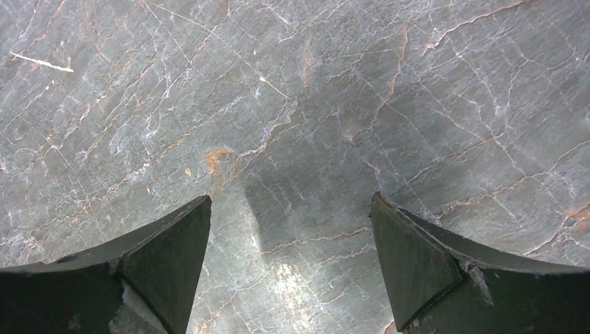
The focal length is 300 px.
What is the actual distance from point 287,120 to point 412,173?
71 millimetres

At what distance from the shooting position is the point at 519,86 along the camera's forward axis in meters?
0.135

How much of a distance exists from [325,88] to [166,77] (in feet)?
0.340

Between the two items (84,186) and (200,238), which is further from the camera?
(84,186)

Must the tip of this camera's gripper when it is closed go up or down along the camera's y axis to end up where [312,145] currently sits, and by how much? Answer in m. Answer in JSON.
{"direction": "up", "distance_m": 0.029}

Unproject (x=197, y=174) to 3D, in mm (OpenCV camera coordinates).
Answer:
(-59, 4, 185)

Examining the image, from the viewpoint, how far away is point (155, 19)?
0.635 ft

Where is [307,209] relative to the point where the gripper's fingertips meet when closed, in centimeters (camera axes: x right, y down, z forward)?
(0.9, 0.6, 1.5)

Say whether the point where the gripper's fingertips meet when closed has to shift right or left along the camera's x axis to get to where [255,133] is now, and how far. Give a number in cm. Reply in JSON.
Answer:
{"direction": "left", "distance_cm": 2.0}

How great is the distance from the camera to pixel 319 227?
16.2 centimetres

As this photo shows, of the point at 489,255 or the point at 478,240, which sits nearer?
the point at 489,255

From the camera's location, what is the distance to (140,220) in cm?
19.8

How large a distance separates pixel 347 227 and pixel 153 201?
4.93 inches

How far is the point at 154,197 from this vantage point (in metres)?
0.194

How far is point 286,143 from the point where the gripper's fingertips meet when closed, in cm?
3.5

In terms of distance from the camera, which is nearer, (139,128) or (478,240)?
(478,240)

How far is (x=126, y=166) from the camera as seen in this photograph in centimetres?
20.1

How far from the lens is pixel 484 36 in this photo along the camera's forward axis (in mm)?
139

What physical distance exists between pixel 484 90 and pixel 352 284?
114 mm

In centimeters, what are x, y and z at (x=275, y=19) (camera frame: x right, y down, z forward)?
(-1.0, -8.4, 16.9)

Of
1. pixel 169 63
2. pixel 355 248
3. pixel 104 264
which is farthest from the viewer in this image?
pixel 169 63

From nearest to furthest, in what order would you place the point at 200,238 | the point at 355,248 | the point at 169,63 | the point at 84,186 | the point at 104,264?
the point at 104,264
the point at 200,238
the point at 355,248
the point at 169,63
the point at 84,186

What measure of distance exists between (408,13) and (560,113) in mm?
82

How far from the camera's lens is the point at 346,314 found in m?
0.158

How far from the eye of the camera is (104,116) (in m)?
0.207

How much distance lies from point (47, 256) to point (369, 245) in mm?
236

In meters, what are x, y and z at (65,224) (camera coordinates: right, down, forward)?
(-0.166, 0.041, 0.218)
